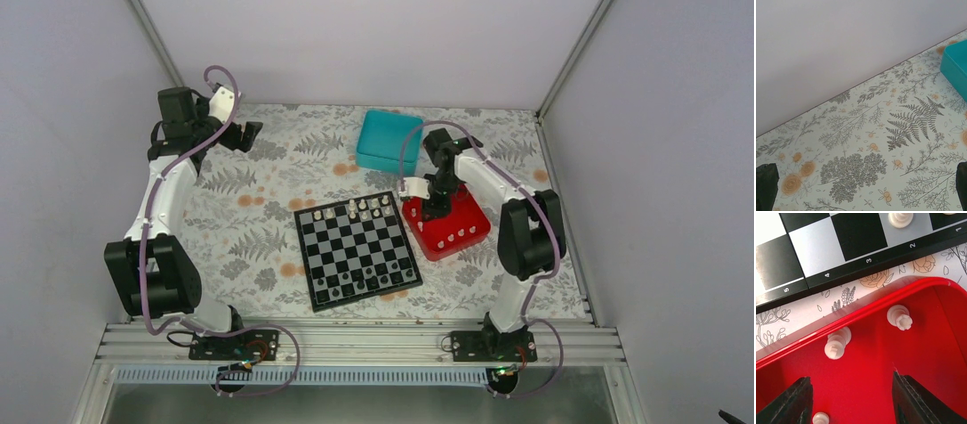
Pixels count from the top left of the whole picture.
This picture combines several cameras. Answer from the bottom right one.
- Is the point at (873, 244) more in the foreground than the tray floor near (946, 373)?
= yes
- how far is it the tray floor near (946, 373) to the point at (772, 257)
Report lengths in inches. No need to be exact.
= 7
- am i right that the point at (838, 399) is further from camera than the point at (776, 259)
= yes
